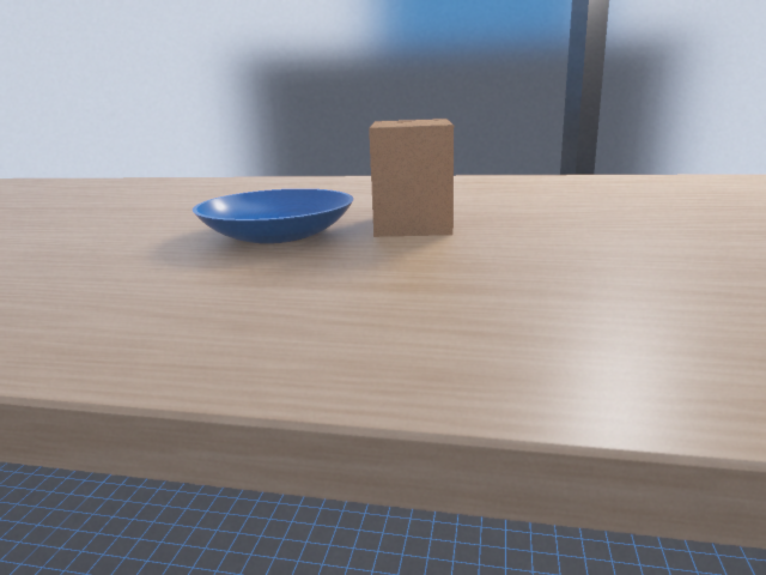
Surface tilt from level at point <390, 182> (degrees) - 90°
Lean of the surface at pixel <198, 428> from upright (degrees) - 0°
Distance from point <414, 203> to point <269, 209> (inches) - 5.1in
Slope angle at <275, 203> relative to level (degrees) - 46°
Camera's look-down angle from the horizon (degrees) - 20°
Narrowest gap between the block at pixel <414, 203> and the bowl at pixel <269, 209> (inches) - 0.6in
